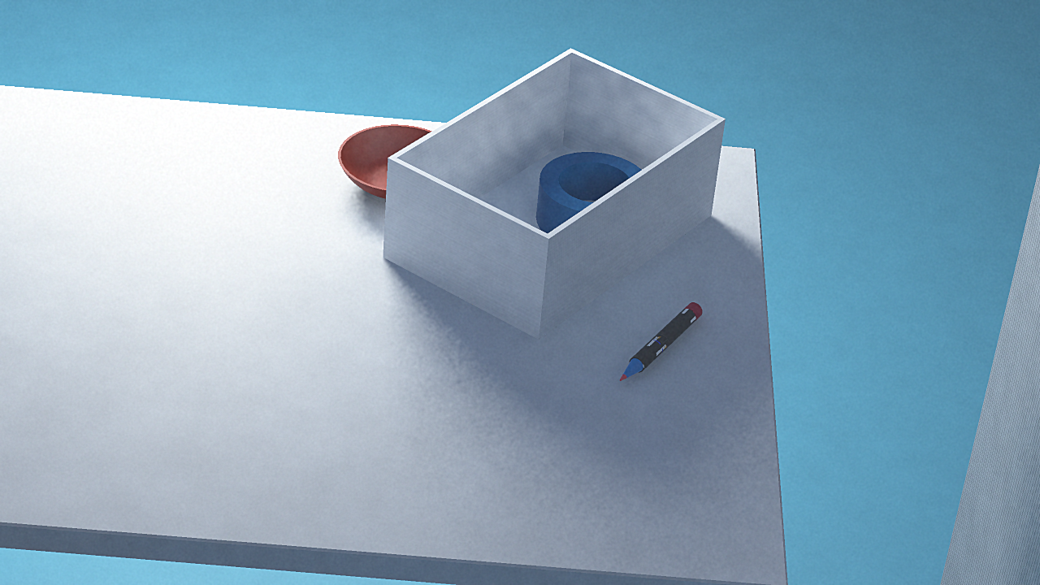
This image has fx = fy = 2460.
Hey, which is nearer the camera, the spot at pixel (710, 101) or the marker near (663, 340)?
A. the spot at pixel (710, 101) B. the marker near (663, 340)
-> B
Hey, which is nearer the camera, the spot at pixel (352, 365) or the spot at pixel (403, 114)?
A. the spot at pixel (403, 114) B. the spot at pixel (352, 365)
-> B
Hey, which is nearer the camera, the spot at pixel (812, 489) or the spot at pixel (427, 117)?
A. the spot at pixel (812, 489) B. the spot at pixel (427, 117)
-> A
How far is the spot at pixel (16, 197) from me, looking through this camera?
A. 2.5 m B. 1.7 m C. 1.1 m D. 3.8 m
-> A
